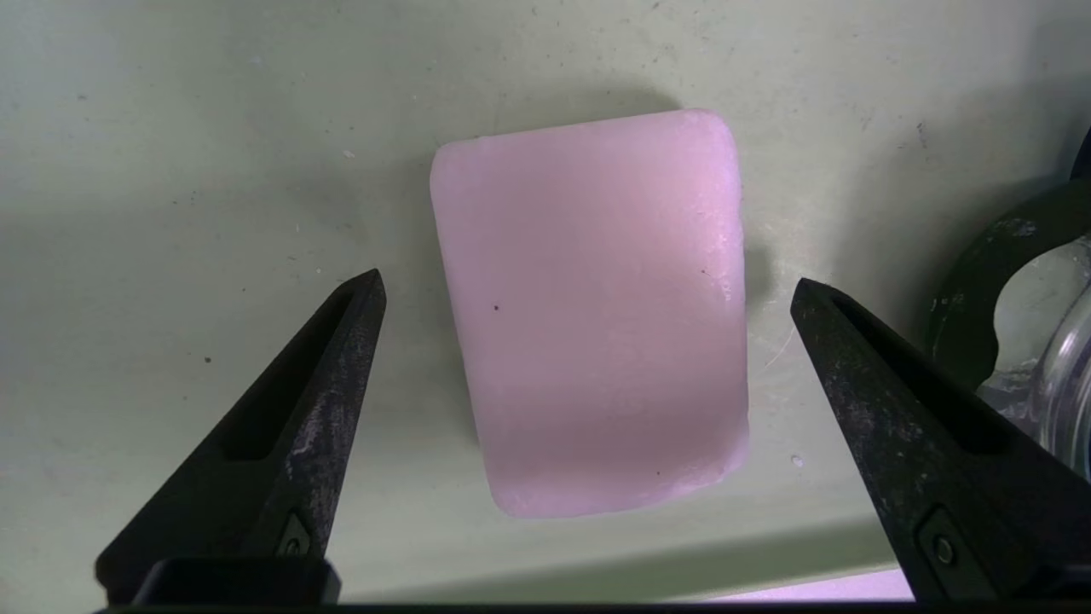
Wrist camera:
- the pale pink soap bar aperture needed (cm): 5.8
- distance from camera to the pale pink soap bar (cm): 10.9
- length (the pale pink soap bar) (cm): 8.2
